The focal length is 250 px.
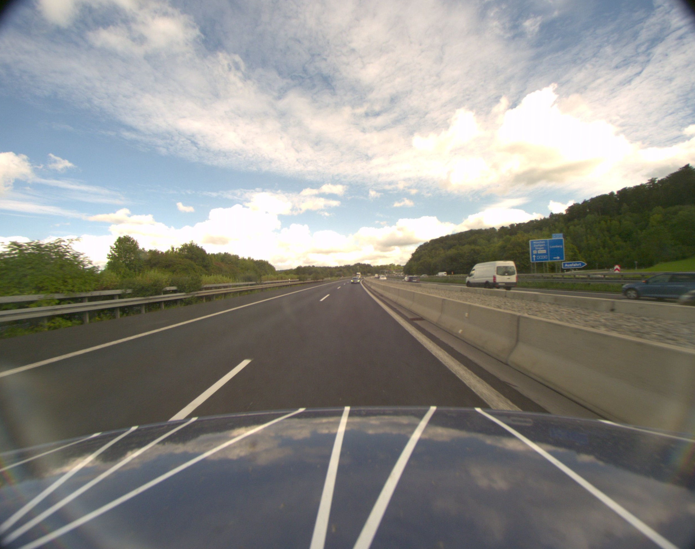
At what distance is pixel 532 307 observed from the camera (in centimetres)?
696

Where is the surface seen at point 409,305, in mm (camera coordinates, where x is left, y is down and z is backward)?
(-2849, 1416, -11647)

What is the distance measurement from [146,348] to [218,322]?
131 inches

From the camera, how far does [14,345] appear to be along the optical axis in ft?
22.1

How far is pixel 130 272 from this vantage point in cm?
4129

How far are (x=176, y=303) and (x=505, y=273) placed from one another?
23506 mm

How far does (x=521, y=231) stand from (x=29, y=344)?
86.5 metres

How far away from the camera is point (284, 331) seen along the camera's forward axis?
791cm

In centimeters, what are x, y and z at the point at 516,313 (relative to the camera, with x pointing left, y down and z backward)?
(-412, 95, -617)

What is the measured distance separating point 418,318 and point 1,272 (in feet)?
45.3

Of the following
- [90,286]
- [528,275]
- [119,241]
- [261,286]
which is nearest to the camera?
[90,286]

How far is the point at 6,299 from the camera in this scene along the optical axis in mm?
7965

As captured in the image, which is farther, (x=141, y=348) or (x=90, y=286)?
(x=90, y=286)

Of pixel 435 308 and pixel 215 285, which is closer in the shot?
pixel 435 308

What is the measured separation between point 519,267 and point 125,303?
23.9 metres

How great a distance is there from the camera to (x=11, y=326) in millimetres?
7955

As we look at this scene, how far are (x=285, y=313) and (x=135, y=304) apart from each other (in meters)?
6.95

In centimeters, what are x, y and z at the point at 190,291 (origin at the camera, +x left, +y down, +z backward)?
(959, 103, -1555)

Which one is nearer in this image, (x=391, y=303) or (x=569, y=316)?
(x=569, y=316)

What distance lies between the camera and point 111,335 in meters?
7.76

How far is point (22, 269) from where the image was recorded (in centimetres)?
843

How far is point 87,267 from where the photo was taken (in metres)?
9.94

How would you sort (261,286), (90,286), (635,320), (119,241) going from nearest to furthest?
(635,320) → (90,286) → (261,286) → (119,241)
